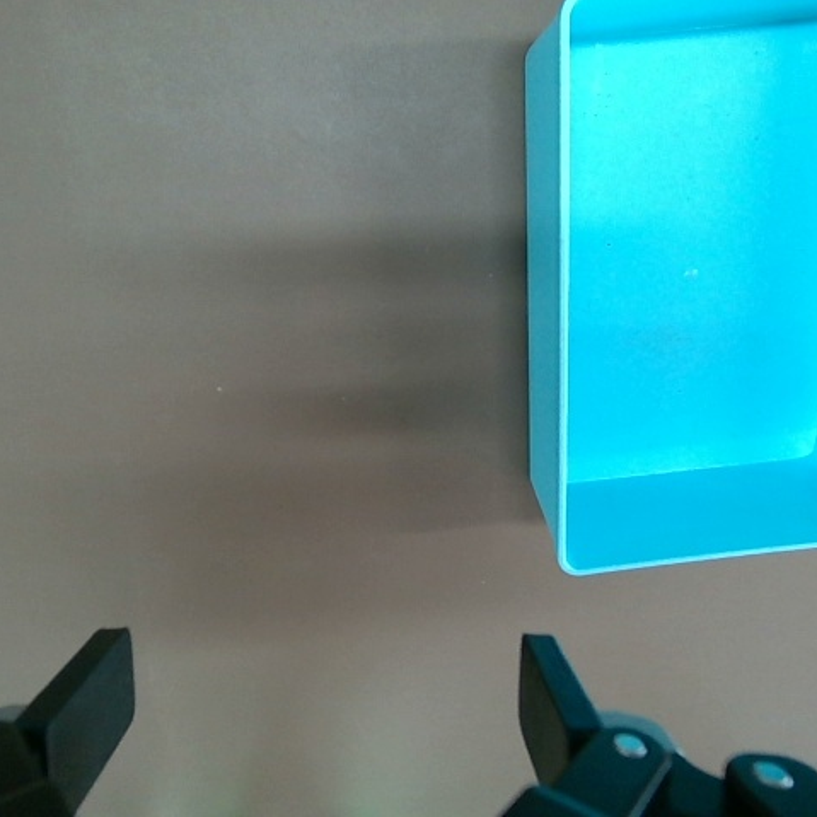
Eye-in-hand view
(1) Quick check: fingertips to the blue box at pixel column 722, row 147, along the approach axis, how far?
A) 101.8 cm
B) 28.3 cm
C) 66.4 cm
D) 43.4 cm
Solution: B
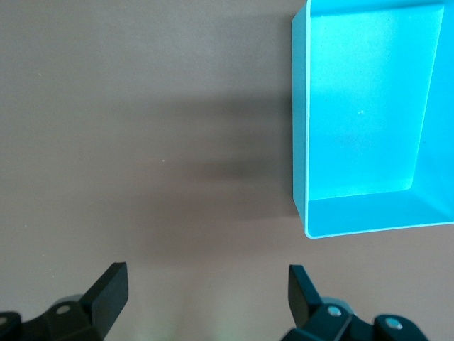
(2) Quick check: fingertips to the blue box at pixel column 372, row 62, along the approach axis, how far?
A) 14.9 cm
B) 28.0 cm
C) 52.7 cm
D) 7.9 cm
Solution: B
